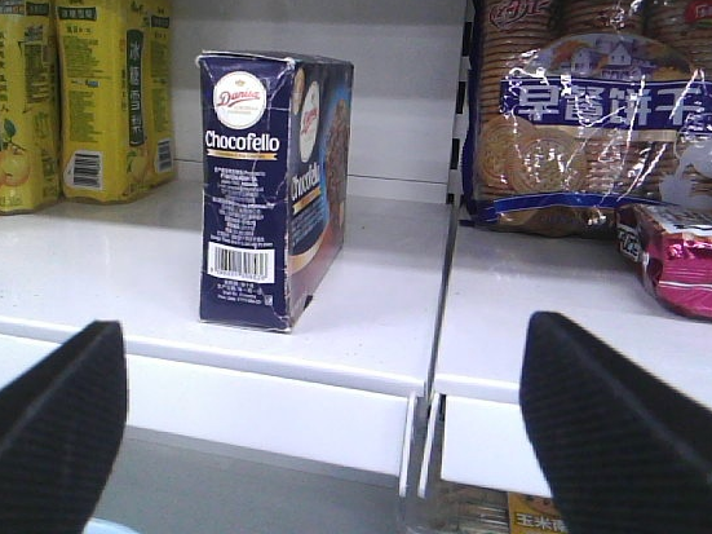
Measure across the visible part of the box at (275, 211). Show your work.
Real size ~ 12.1 cm
Opposite edges: (275, 52), (275, 330)
Apparent size = 330 - 52 = 278 px
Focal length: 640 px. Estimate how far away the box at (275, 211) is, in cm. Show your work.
Depth = focal length * real size / apparent size = 640 * 12.1 / 278 = 27.9 cm
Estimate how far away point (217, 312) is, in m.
0.290
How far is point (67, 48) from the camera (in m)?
0.488
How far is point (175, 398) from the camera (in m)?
0.269
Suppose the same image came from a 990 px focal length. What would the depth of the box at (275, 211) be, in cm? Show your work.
Depth = focal length * real size / apparent size = 990 * 12.1 / 278 = 43.1 cm
